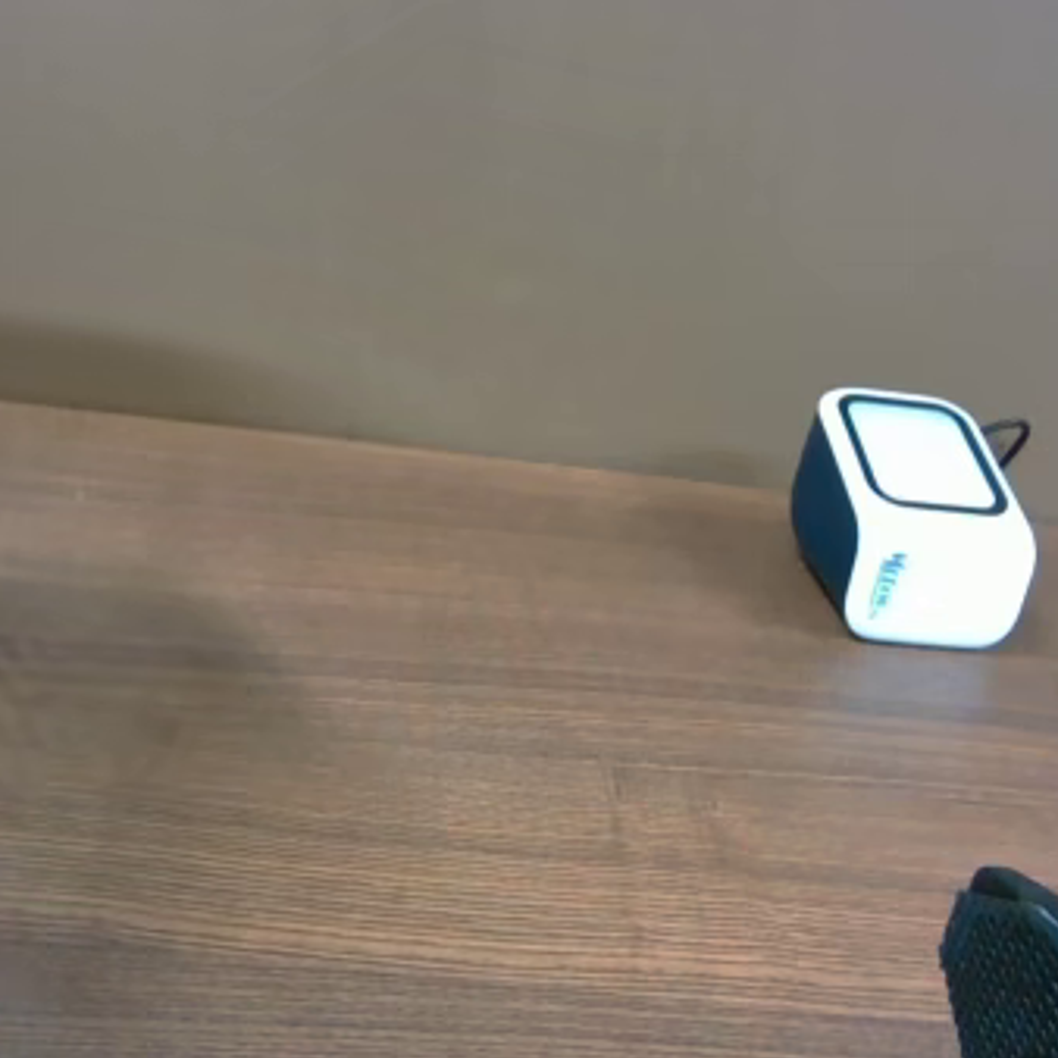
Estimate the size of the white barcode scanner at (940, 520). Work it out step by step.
Actual span ~ 11.2 cm
Edge pixels: (794, 509), (1028, 527)
Span in the image = sqrt((1028 - 794)**2 + (527 - 509)**2) = 235 px
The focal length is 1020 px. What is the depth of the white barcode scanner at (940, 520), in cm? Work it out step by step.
Depth = focal length * actual span / span in the image = 1020 * 11.2 / 235 = 48.6 cm
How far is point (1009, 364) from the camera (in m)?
0.605
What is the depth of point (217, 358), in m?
0.613
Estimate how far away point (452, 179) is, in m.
0.559
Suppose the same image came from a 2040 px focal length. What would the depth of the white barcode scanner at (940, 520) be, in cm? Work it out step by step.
Depth = focal length * actual span / span in the image = 2040 * 11.2 / 235 = 97.2 cm
